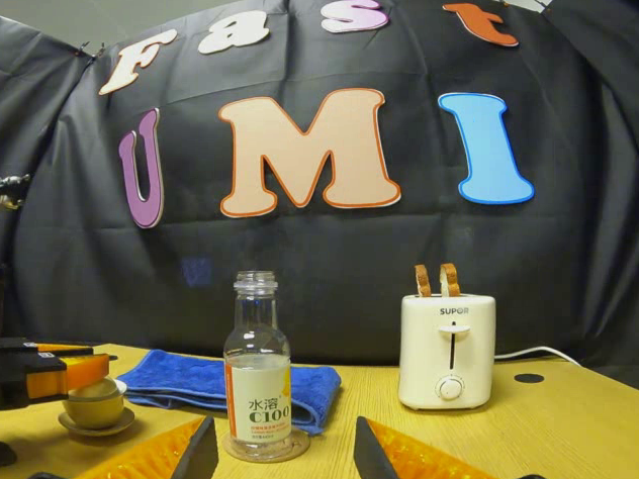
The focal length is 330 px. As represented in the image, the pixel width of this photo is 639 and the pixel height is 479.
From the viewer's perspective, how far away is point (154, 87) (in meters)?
0.796

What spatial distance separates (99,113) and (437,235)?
1.099 meters

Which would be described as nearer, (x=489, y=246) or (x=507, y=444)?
(x=507, y=444)

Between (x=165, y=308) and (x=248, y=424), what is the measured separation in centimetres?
54.5

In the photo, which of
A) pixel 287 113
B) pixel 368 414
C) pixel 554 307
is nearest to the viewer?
pixel 368 414

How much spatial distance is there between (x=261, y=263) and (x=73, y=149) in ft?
2.750

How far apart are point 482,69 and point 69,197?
1.221 metres

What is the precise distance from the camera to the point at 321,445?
0.897 feet

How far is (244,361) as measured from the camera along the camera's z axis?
255mm

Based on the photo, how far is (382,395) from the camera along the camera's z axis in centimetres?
42.8

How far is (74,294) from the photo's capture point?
733mm

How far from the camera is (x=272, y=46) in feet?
2.435

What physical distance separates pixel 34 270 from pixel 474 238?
48.67 inches

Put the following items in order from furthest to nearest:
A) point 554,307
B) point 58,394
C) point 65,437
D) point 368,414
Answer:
point 554,307
point 368,414
point 65,437
point 58,394

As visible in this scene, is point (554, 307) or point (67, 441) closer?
point (67, 441)

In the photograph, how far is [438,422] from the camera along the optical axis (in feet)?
1.008

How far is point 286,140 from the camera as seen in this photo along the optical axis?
25.55 inches

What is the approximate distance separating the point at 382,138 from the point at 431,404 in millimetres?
549

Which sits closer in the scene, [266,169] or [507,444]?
[507,444]

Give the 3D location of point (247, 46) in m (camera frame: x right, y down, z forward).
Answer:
(-0.191, -0.647, 0.761)

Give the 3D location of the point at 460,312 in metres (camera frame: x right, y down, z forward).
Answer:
(0.169, 0.093, 0.346)

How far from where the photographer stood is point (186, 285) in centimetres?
68.1

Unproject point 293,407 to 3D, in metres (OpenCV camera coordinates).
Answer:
(-0.028, 0.223, 0.327)
